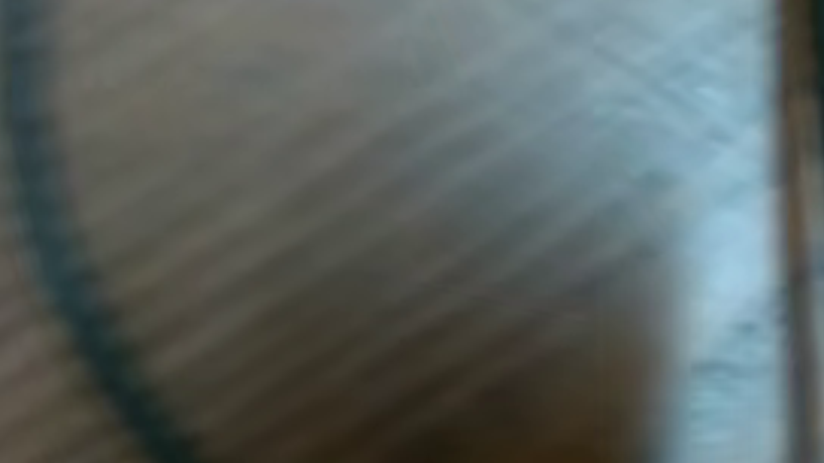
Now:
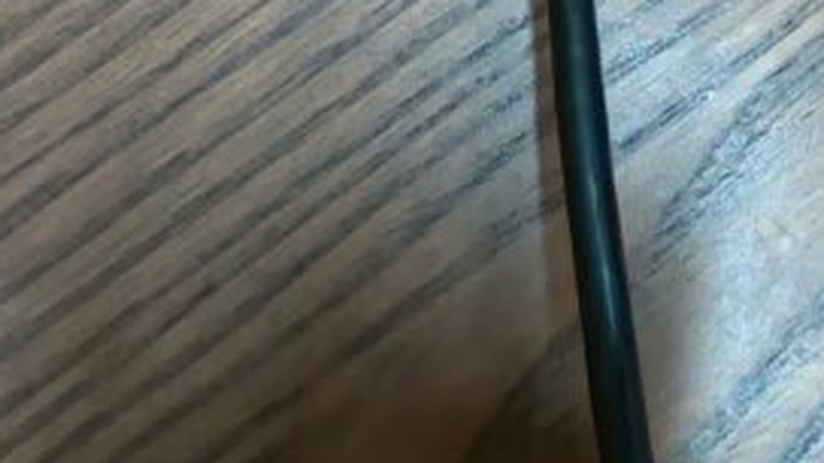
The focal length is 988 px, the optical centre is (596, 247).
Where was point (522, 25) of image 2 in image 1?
[764, 17]
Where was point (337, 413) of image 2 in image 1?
[573, 349]
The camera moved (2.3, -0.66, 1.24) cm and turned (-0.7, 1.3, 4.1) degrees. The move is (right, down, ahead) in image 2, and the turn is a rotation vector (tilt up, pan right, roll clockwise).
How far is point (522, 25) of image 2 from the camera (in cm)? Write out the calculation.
Same point in image 1: (764, 17)
Lens distortion: small
With the camera's turn undone = (764, 17) rotated by (0.7, -1.3, -4.1) degrees = (724, -6)
Parallax in x = 724 - 522 = 202 px
Pixels from centre = 724 - 596 = 128 px
Depth = (focal length * move right - pixels from centre * move ahead) / parallax = (988 * 2.3 - 128 * 1.24) / 202 = (2272.4 - 158.72) / 202 = 2113.68 / 202 = 10.5 cm
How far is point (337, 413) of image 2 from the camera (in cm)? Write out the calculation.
Same point in image 1: (573, 349)
Lens distortion: small
With the camera's turn undone = (573, 349) rotated by (0.7, -1.3, -4.1) degrees = (558, 339)
Parallax in x = 558 - 337 = 221 px
Pixels from centre = 558 - 596 = -38 px
Depth = (focal length * move right - pixels from centre * move ahead) / parallax = (988 * 2.3 - (-38) * 1.24) / 221 = (2272.4 - (-47.12)) / 221 = 2319.52 / 221 = 10.5 cm
